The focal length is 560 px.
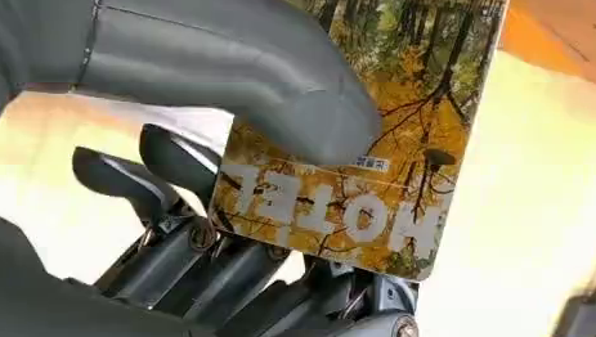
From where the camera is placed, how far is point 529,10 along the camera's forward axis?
21.1 cm

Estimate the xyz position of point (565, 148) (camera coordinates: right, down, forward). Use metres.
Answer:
(0.176, -0.014, 0.348)

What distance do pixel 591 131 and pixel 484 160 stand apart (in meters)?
0.100

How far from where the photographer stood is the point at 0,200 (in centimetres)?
22.0

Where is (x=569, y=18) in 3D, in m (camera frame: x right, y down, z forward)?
(0.098, -0.054, 0.193)

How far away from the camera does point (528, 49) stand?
25.2 centimetres

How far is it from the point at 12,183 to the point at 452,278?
0.798 feet

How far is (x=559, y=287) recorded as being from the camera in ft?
1.346

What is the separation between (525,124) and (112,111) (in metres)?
0.227

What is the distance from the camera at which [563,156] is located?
1.150 feet

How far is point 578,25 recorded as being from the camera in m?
0.193

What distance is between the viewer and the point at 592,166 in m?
0.372

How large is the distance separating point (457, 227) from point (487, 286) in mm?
69

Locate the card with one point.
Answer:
(367,90)

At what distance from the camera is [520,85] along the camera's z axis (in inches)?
12.04

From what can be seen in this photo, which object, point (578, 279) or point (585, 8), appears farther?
point (578, 279)

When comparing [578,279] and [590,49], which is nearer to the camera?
[590,49]
